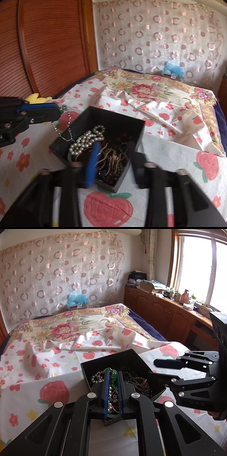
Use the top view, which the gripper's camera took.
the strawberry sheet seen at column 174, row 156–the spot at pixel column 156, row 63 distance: 74.0 inches
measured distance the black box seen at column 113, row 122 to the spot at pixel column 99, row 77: 39.5 inches
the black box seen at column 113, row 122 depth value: 8.6 inches
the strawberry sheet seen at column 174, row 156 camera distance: 7.1 inches
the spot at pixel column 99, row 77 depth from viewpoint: 44.2 inches
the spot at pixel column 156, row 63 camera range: 64.7 inches
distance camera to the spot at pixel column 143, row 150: 7.9 inches
